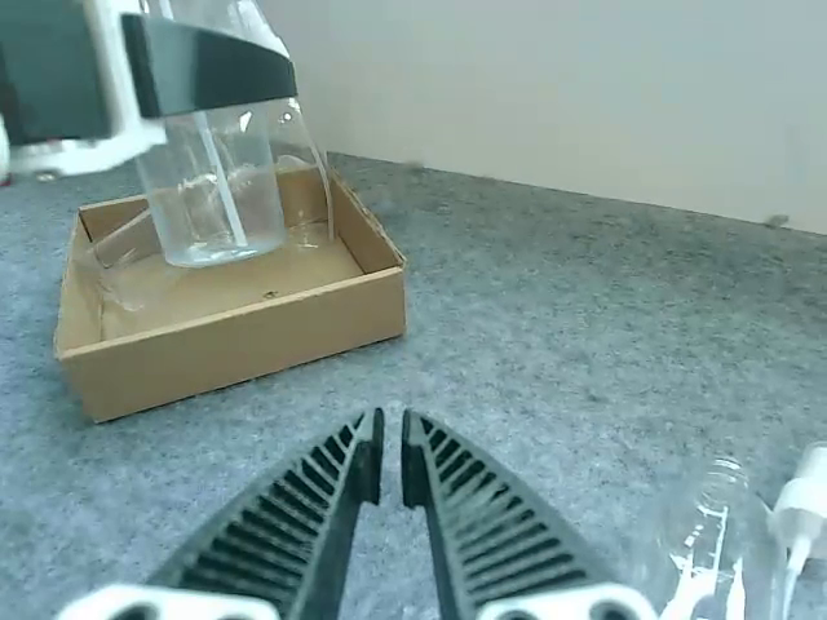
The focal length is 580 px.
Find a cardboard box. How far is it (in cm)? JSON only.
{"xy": [234, 339], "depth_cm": 26.2}
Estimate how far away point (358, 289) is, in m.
0.274
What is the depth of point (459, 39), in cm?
41.6
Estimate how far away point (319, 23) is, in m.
0.456
